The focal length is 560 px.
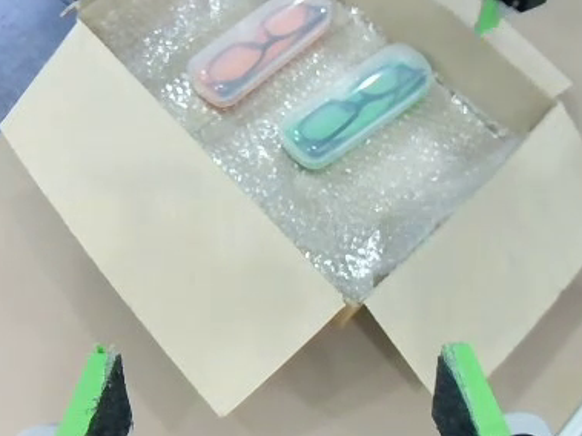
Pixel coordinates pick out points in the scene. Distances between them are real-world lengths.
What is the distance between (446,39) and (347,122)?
127 millimetres

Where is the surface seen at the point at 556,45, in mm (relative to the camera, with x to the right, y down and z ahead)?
(310, -198, 576)

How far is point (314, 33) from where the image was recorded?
0.542m

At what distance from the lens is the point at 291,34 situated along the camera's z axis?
21.15 inches

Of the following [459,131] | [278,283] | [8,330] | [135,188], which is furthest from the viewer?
[459,131]

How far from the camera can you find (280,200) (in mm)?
497

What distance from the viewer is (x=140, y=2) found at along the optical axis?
1.681 feet

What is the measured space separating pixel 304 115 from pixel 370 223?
118 millimetres

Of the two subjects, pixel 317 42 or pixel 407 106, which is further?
pixel 317 42

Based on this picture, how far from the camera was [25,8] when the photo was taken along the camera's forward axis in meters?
1.710

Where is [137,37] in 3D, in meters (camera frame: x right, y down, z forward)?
(-0.155, -0.183, 0.531)

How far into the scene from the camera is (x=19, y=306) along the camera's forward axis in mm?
477

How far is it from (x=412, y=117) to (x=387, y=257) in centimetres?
15.4

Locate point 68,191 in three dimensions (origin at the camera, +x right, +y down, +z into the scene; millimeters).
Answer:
(-191, -23, 452)

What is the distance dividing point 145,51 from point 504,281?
1.316 ft

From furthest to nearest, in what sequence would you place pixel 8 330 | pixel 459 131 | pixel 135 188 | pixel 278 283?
pixel 459 131, pixel 8 330, pixel 135 188, pixel 278 283

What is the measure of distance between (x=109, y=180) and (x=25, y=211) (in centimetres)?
13.4

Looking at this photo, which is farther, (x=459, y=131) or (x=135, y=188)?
(x=459, y=131)

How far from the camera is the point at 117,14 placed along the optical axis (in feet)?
1.646

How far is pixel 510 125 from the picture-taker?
506 millimetres

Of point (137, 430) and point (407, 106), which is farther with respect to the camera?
point (407, 106)

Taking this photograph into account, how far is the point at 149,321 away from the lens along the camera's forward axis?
42.1 cm

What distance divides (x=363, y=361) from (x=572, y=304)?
0.684ft
